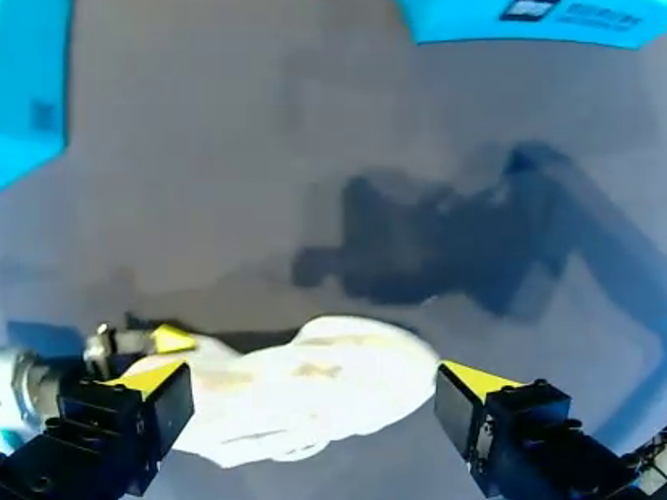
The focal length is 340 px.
Q1. So how far is the spot at pixel (296, 447) from the spot at pixel (210, 228) in meters? No need to be exact.
A1. Approx. 0.21 m.

Q2. Estimate, in the real 3D scene, the distance from the spot at pixel (495, 2) to the spot at pixel (433, 191). Use meters. No need to be exact.
A2. Approx. 0.19 m.

Q3. how far between the spot at pixel (457, 342) and the spot at pixel (433, 228)
Use meters. No need to be exact.
A3. Approx. 0.12 m.

